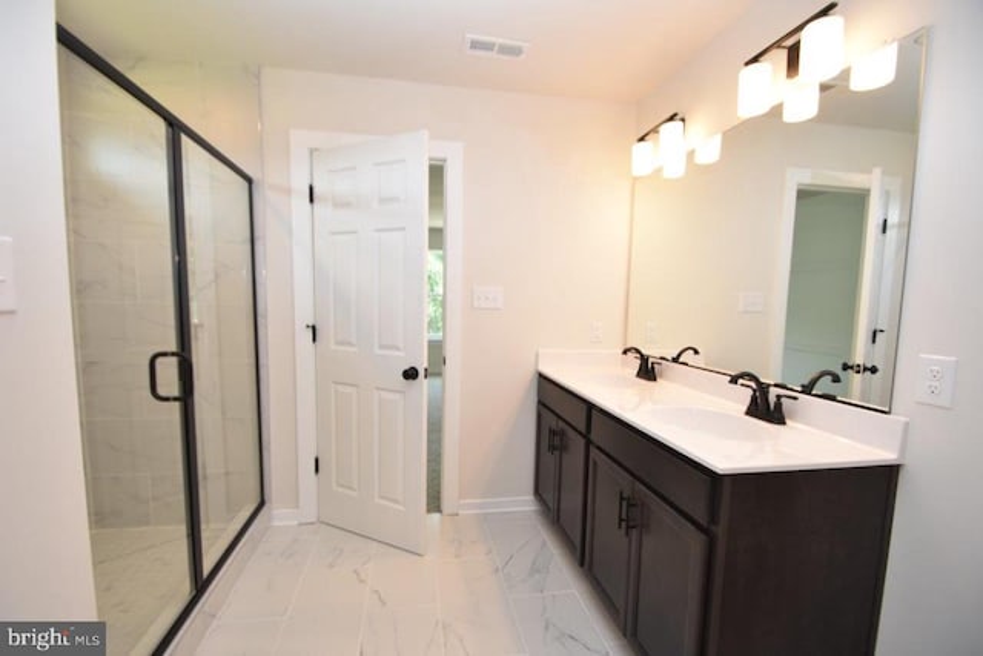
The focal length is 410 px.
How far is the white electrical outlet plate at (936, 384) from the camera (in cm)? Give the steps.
Edges: (936, 355), (936, 407)
Physical span: about 13.4 cm
Span in the image = 407 - 355 = 52 px
Distance from the camera = focal length * physical span / span in the image = 410 * 13.4 / 52 = 105.7 cm
